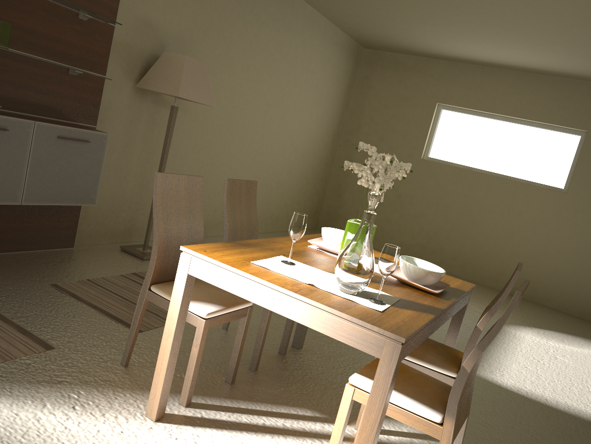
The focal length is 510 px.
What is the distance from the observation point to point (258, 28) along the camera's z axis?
18.6 ft

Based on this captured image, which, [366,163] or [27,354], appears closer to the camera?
[366,163]

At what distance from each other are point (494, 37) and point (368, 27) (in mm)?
1675

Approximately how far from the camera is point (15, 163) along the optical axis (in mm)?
3318

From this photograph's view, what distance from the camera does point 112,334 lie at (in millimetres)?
2957

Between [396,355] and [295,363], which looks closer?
[396,355]

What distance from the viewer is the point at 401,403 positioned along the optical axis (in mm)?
1967

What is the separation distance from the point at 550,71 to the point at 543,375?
4254mm

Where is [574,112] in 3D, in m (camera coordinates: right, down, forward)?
(3.67, -1.44, 6.74)

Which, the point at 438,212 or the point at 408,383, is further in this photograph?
the point at 438,212

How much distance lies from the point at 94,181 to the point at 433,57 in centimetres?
551

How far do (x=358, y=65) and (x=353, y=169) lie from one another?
6.25m

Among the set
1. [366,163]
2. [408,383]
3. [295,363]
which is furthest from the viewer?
[295,363]

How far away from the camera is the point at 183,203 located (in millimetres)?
2683

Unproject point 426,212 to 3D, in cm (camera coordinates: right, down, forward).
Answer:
(196, -14, 769)

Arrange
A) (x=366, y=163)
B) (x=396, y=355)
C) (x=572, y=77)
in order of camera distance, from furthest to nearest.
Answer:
(x=572, y=77), (x=366, y=163), (x=396, y=355)

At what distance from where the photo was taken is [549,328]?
228 inches

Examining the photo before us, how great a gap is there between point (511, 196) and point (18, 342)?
6.39 metres

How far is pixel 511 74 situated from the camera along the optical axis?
7.10 meters

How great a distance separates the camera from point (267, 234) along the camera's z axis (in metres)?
7.06

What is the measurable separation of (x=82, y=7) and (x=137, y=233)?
6.84 feet

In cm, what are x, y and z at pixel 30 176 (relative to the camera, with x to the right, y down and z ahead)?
(-178, -31, 343)

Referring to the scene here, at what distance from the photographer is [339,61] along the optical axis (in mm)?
7506
